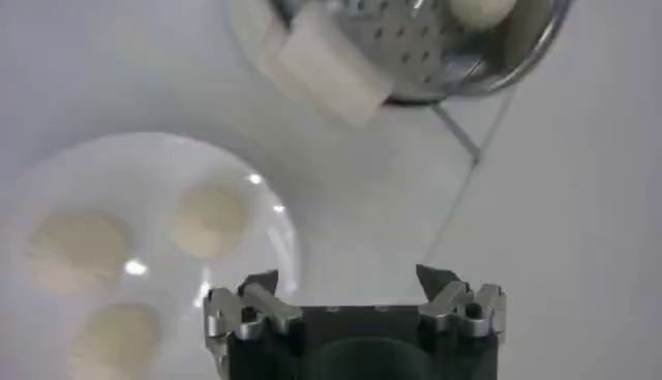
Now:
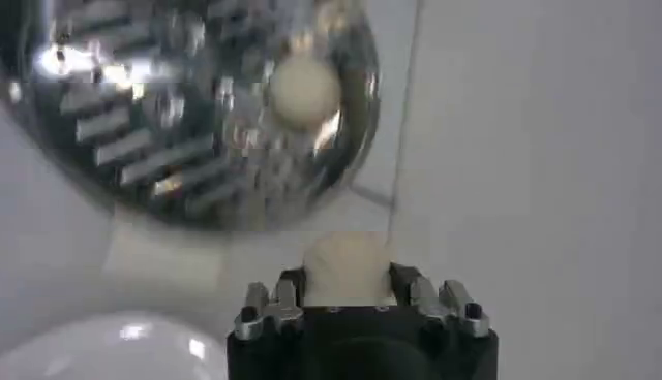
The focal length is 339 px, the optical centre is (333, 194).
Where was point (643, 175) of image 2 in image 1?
out of view
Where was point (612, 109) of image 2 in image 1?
out of view
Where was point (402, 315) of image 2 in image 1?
on the gripper
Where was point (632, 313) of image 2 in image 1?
out of view
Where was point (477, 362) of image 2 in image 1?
on the gripper
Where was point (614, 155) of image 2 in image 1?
out of view
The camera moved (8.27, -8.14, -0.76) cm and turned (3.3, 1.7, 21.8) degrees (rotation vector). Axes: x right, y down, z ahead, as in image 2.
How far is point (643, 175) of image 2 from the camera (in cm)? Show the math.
Match in image 1: out of view, so can't triangulate
Depth ≈ 86.7 cm
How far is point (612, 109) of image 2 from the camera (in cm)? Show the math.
Match in image 1: out of view, so can't triangulate
Depth ≈ 84.5 cm
